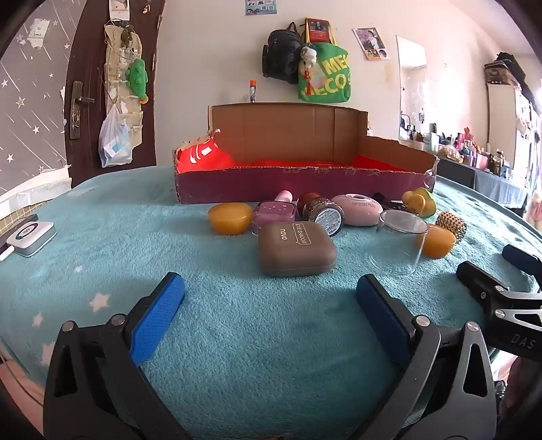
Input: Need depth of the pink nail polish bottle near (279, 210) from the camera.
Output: 17.1 centimetres
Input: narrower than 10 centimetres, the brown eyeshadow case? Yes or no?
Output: yes
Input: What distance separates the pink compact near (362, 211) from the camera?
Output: 17.1 centimetres
